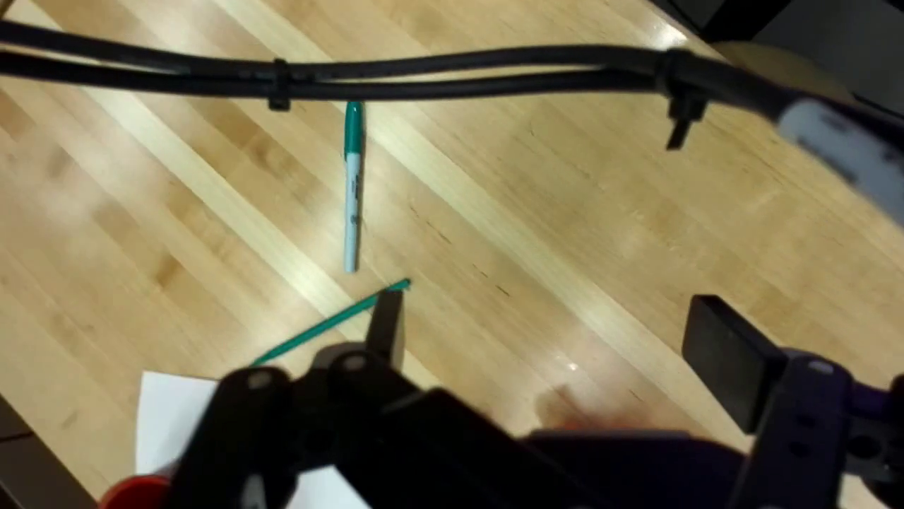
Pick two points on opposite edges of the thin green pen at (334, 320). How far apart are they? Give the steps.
Real size ≈ 15.2 cm
Edges: (251, 365), (410, 280)
Apparent size = sqrt((410 - 251)^2 + (365 - 280)^2) = 180 px
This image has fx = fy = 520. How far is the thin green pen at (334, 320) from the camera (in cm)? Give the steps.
Distance from the camera = focal length * real size / apparent size = 520 * 15.2 / 180 = 43.9 cm
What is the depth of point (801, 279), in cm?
35.5
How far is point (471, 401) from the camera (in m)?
0.40
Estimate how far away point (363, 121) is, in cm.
40.8
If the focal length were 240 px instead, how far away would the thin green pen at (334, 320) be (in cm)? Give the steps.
Distance from the camera = focal length * real size / apparent size = 240 * 15.2 / 180 = 20.3 cm
